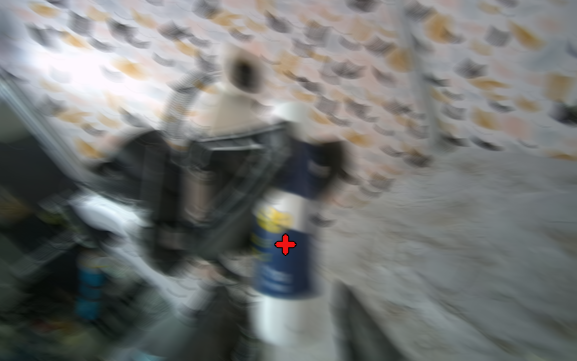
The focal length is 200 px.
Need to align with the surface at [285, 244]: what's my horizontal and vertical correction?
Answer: Right: 2mm, up: 31mm
